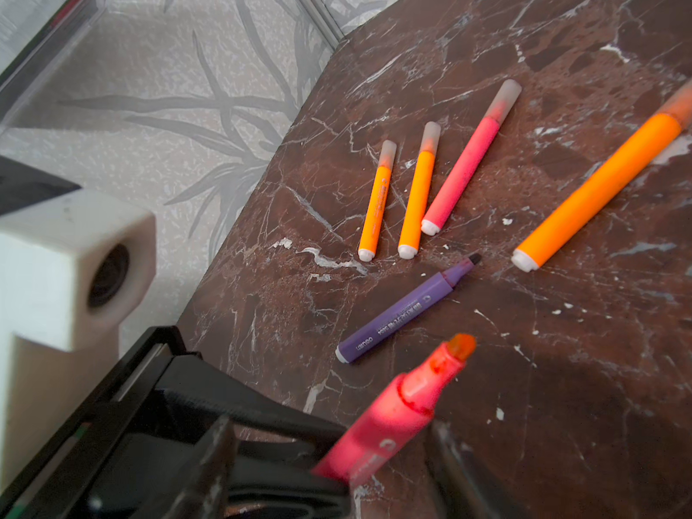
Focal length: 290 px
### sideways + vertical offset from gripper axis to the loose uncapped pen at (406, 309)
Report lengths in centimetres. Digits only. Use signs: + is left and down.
[-5.9, 3.3]

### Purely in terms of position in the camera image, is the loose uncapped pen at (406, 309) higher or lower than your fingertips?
higher

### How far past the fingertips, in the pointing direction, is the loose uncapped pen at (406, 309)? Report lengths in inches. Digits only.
4.2

